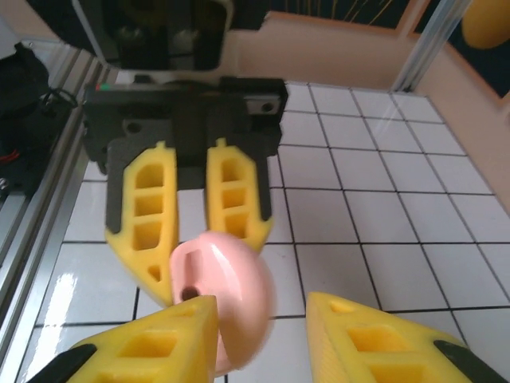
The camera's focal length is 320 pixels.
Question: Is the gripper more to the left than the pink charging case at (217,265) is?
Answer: no

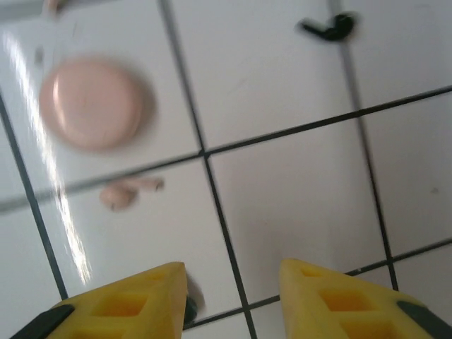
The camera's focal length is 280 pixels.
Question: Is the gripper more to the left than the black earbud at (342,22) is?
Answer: yes

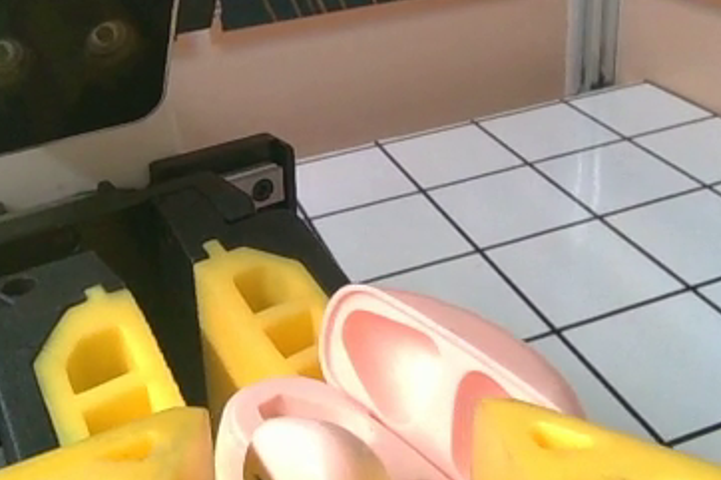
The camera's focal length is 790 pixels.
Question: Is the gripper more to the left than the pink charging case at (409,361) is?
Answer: yes

